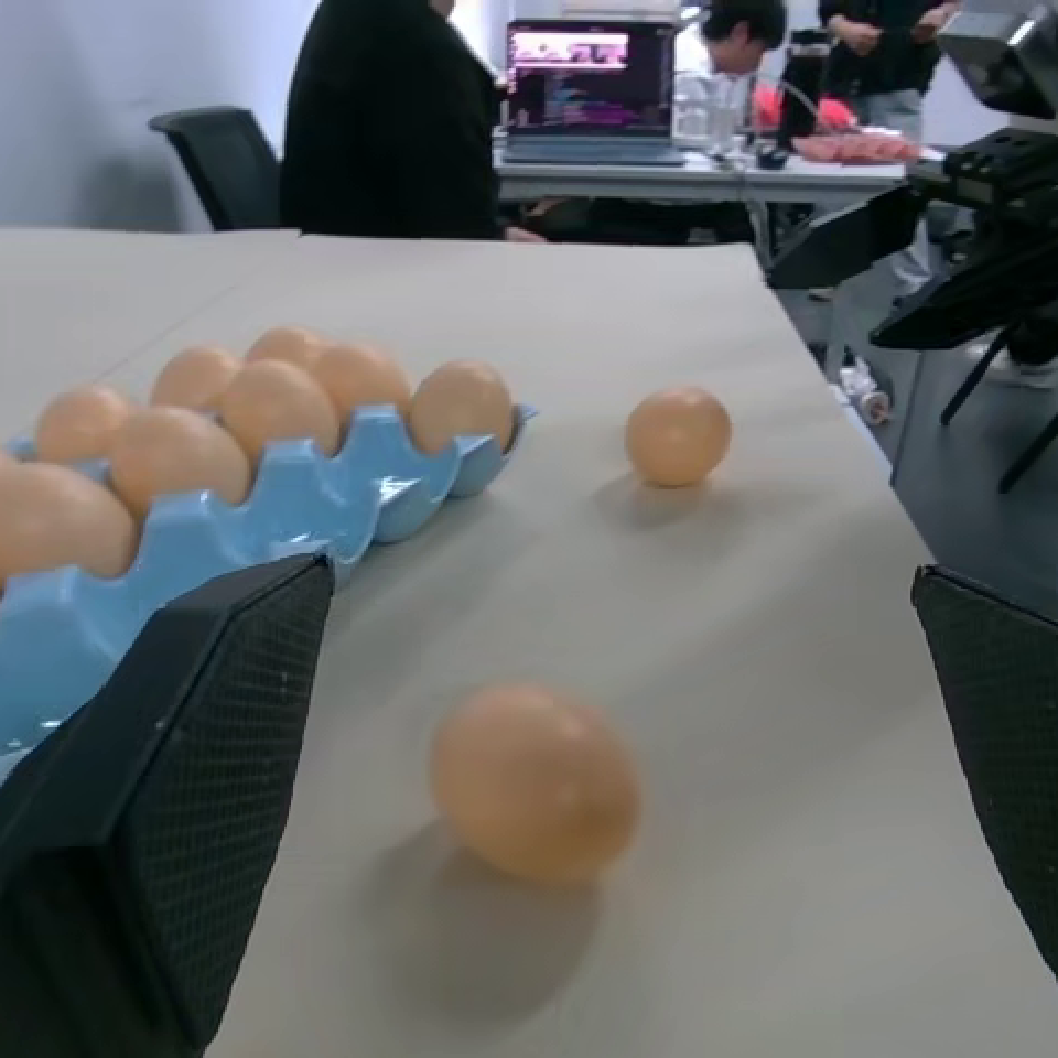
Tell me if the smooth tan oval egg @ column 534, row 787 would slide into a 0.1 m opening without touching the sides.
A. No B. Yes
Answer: B
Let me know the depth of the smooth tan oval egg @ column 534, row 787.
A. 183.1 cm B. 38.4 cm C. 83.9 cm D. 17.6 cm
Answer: D
